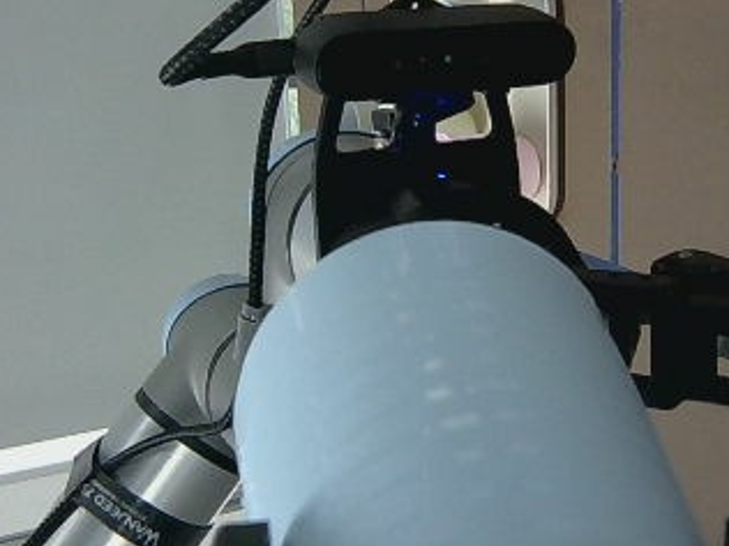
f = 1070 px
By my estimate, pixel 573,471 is 129 millimeters from the camera.
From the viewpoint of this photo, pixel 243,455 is 173 millimeters away.
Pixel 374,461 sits 137 millimeters from the camera.
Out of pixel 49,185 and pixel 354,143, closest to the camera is pixel 354,143.
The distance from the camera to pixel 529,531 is 121 millimeters.
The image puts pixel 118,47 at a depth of 2083 millimeters.
